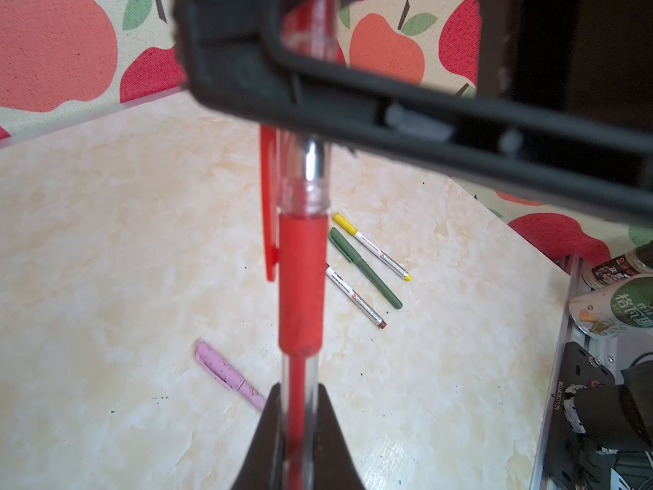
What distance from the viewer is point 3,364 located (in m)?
0.22

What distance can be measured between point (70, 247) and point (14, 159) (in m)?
0.14

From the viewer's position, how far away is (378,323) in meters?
0.36

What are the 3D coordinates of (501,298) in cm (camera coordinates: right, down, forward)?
(27.3, 7.9, 47.0)

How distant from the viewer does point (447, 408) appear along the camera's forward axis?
0.35m

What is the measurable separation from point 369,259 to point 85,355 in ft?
1.15

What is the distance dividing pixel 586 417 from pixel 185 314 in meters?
0.49

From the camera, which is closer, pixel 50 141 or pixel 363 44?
pixel 50 141

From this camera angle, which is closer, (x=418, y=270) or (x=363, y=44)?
(x=418, y=270)

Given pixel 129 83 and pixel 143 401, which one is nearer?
pixel 143 401

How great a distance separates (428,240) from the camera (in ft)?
1.57

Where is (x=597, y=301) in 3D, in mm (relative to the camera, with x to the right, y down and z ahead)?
(409, 79, 468)

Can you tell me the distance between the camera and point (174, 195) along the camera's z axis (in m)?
0.35

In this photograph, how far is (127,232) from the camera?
308mm

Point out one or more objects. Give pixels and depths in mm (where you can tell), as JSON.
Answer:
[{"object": "green-and-cream metal drink can", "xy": [631, 309]}, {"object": "white-barrelled brown-tipped pen", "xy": [355, 297], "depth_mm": 367}, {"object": "small brown glass bottle", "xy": [627, 264]}, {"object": "white-barrelled yellow-capped pen", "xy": [375, 250], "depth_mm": 417}]

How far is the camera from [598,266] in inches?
21.74

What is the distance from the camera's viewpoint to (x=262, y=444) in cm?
6.7

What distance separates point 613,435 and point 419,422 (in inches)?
8.84
